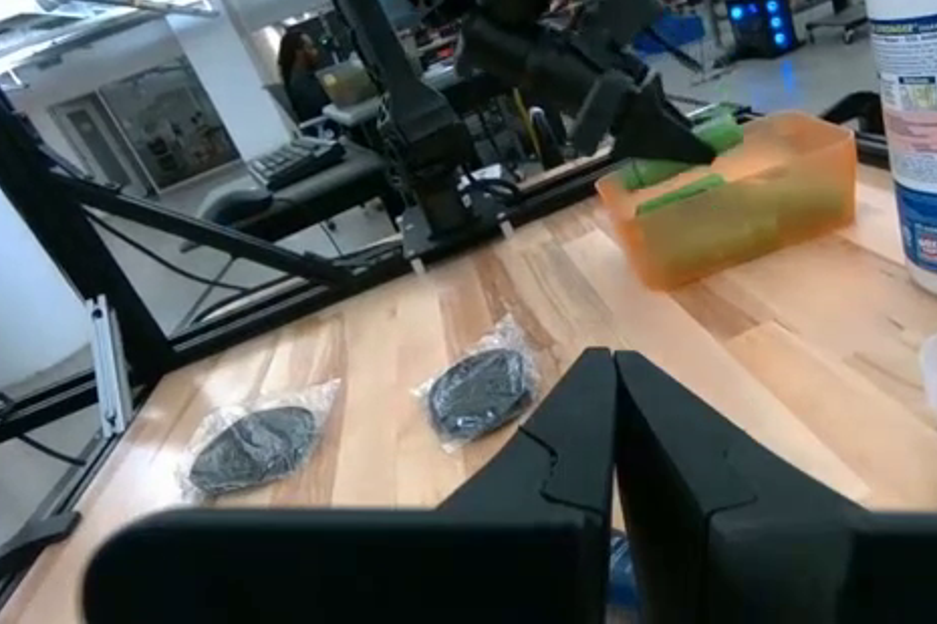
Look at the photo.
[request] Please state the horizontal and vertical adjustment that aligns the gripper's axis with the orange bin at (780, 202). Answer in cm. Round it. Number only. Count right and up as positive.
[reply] [16, -7]
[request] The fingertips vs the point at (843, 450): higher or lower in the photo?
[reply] higher
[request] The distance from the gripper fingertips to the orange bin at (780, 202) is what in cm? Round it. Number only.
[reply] 41
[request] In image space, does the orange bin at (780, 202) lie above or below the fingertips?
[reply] above
